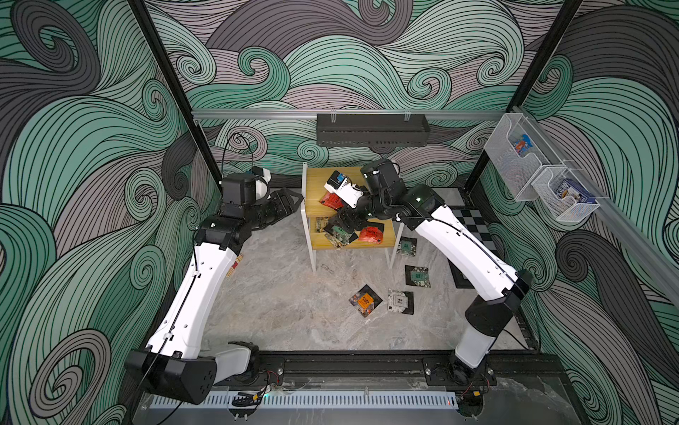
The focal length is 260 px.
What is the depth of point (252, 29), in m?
0.79
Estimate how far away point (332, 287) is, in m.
0.93
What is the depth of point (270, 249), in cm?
102.8
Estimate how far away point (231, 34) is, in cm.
79.6
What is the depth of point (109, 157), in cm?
64.4
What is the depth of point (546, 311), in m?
0.82
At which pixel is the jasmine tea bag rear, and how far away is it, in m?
(415, 275), 0.947 m
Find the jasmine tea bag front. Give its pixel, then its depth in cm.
(407, 246), 102.2 cm
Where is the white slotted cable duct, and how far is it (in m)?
(241, 400), 0.731 m
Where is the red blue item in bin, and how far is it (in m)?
(526, 143), 0.843 m
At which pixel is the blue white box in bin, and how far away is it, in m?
(573, 190), 0.667 m
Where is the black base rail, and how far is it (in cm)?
(379, 369), 76.6 cm
